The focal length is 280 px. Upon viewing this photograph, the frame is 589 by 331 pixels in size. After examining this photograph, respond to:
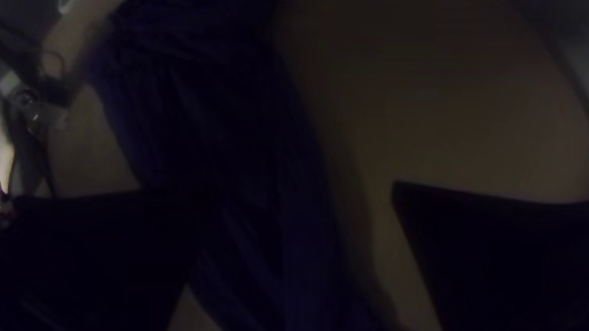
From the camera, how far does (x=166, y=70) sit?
0.274m

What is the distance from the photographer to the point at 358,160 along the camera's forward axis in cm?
26.5

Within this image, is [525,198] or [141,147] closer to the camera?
[525,198]

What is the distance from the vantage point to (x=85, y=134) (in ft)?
1.159

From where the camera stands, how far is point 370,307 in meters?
0.248

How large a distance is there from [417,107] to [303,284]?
203mm

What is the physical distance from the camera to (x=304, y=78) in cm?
28.0

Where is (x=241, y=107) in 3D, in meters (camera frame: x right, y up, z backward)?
(-0.053, 0.056, -0.265)

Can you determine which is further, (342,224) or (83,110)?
(83,110)

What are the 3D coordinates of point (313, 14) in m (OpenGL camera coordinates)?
(0.021, 0.170, -0.281)

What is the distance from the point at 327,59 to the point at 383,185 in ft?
0.467

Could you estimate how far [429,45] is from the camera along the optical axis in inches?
9.92

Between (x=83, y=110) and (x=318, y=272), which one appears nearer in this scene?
(x=318, y=272)

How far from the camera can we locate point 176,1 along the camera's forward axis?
0.906 feet

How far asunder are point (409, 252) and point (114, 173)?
1.242 ft

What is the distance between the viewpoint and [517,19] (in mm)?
224

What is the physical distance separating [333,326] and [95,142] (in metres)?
0.399
